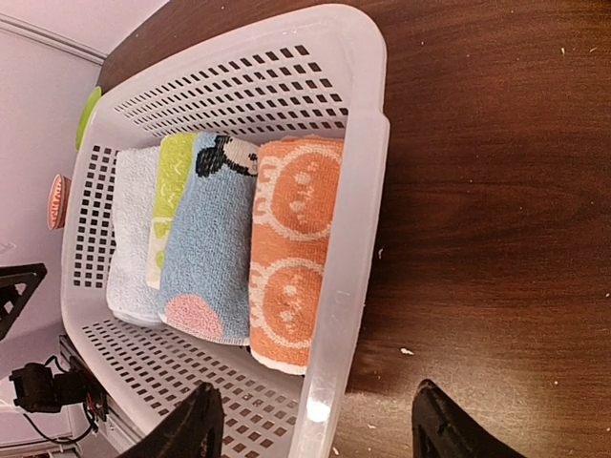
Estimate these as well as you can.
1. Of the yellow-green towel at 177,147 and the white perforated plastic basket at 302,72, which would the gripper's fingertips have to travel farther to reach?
The yellow-green towel
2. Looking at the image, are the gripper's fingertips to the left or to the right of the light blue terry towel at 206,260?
Right
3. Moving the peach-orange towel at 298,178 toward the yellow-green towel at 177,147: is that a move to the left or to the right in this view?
Left
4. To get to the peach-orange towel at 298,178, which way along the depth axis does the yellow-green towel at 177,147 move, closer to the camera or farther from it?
Closer
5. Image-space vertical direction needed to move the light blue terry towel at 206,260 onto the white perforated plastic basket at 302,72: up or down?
Up
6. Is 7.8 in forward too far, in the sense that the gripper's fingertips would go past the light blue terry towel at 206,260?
Yep
